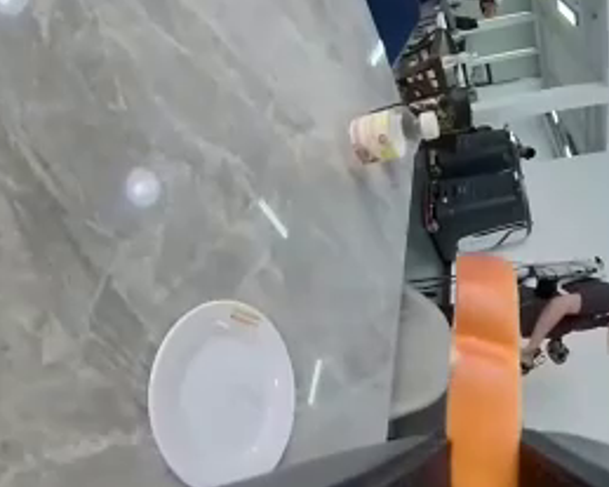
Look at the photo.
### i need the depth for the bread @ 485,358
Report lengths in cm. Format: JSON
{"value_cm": 9.4}

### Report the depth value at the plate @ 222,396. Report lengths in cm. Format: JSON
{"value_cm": 29.9}

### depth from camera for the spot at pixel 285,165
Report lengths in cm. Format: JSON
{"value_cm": 44.2}

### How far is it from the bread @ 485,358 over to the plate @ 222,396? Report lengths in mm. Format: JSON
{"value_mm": 256}

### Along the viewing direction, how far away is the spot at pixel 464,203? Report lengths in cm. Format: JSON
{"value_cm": 322.1}

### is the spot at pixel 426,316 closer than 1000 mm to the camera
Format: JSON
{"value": true}

